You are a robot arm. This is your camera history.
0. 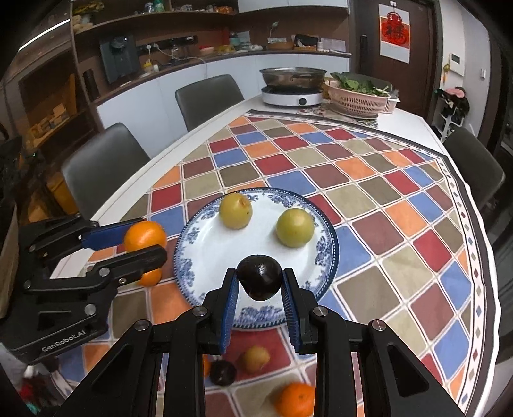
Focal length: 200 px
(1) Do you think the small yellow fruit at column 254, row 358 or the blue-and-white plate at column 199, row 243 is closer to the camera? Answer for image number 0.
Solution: The small yellow fruit
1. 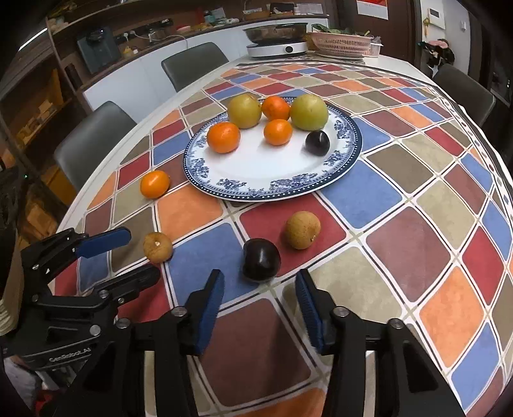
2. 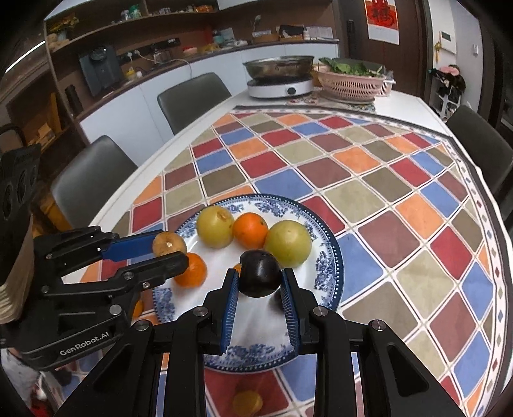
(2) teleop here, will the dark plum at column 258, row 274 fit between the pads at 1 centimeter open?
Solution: No
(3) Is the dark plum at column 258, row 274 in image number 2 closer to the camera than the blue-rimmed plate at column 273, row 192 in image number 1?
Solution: Yes
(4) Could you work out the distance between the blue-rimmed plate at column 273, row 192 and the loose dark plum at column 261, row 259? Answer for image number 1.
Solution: Approximately 6.5 centimeters
